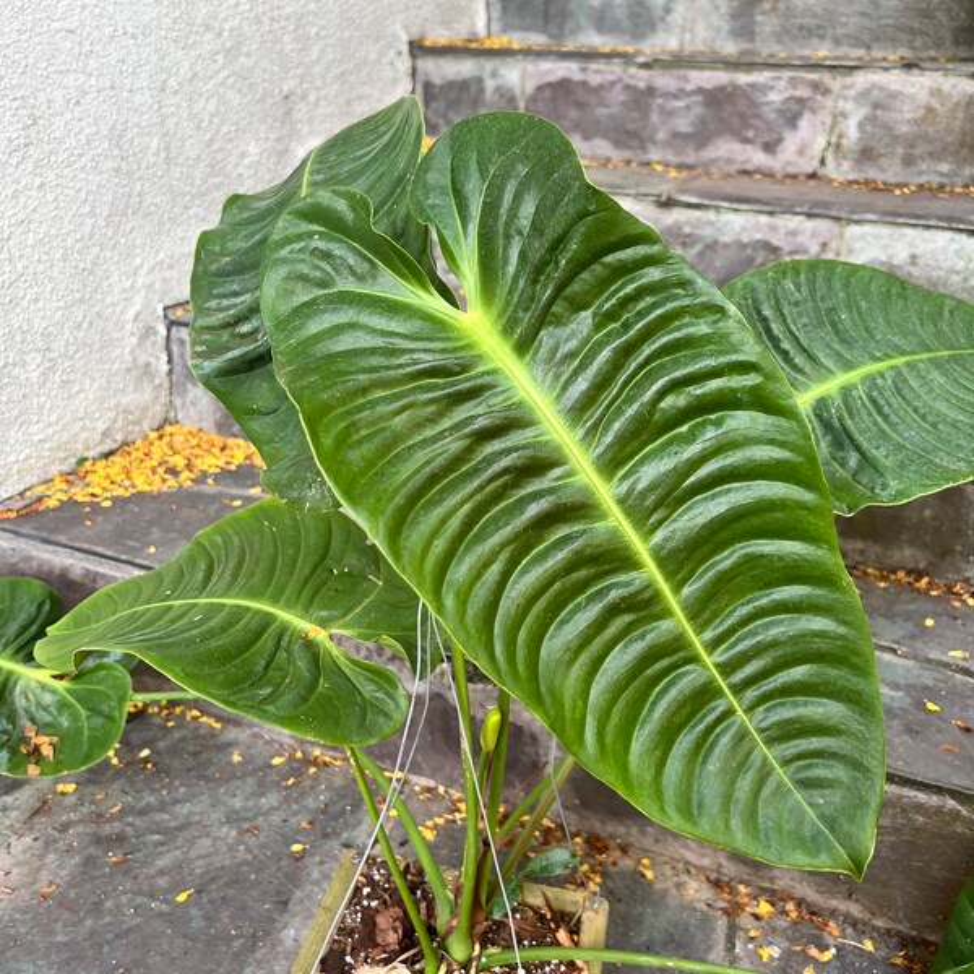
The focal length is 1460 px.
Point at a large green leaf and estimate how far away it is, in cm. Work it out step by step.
Location: (593, 491)
Edges: (353, 192), (866, 861)
Apparent span = √((866 − 353)² + (861 − 192)²) = 843 px
Actual span ≈ 39.7 cm
Depth = focal length × actual span ÷ apparent span = 1460 × 39.7 ÷ 843 = 68.8 cm
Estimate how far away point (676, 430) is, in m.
0.689
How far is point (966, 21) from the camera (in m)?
1.548
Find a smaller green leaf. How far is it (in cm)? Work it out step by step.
Location: (239, 286)
Edges: (236, 419), (401, 98)
Apparent span = √((401 − 236)² + (419 − 98)²) = 361 px
Actual span ≈ 20.6 cm
Depth = focal length × actual span ÷ apparent span = 1460 × 20.6 ÷ 361 = 83.3 cm
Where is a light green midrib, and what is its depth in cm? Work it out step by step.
Location: (625, 528)
Edges: (474, 309), (854, 869)
Apparent span = √((854 − 474)² + (869 − 309)²) = 677 px
Actual span ≈ 32.6 cm
Depth = focal length × actual span ÷ apparent span = 1460 × 32.6 ÷ 677 = 70.3 cm
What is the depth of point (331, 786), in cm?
119.8
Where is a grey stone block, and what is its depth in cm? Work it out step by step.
Location: (687, 114)
Edges: (525, 98), (827, 127)
Apparent span = √((827 − 525)² + (127 − 98)²) = 303 px
Actual span ≈ 32.2 cm
Depth = focal length × actual span ÷ apparent span = 1460 × 32.2 ÷ 303 = 155.2 cm
